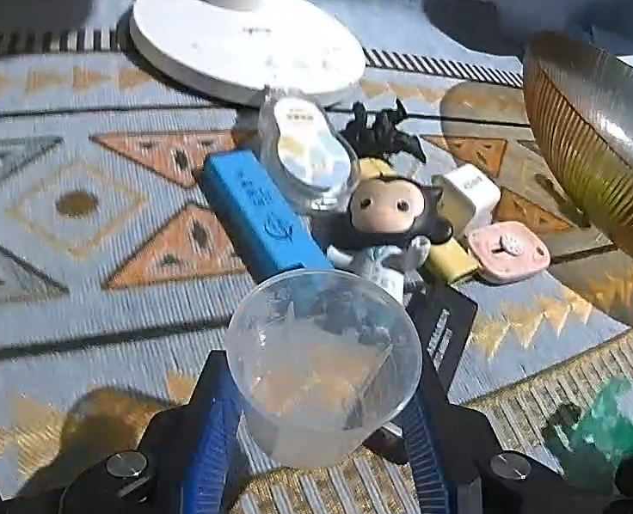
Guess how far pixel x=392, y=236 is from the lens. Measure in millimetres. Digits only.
209

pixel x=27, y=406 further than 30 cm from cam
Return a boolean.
False

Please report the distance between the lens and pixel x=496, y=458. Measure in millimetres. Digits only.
83

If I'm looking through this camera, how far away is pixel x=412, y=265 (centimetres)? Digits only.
20.4

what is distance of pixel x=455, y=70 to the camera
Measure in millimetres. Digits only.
422

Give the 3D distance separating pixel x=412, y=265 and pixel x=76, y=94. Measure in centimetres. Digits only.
18.7

